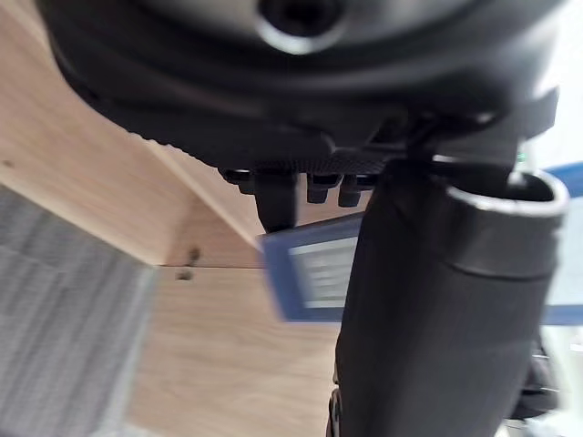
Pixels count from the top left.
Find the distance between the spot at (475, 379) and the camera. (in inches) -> ~2.0 inches.
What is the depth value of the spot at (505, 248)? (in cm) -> ~4.3 centimetres.
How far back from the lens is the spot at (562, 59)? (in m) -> ~0.037 metres.
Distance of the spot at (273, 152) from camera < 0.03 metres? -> No.
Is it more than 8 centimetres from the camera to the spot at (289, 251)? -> Yes.
